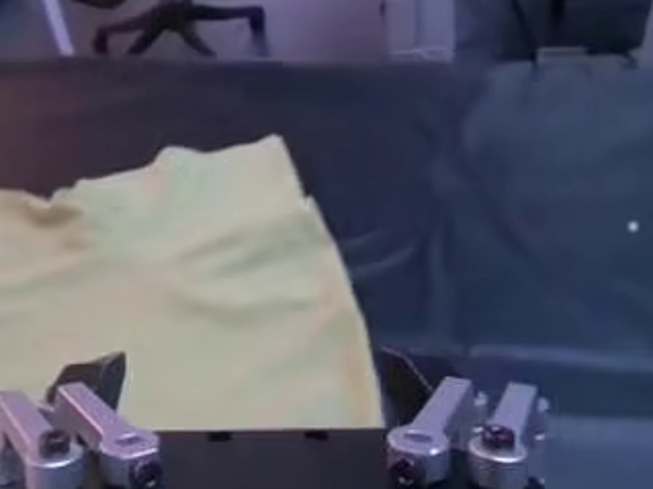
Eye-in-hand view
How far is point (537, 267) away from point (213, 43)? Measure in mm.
2119 mm
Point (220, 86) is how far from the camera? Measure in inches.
22.6 in
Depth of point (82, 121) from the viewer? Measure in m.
0.559 m
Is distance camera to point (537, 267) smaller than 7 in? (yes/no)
No
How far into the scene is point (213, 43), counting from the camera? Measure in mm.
2329 mm
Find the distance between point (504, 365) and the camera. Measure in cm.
36.0 cm
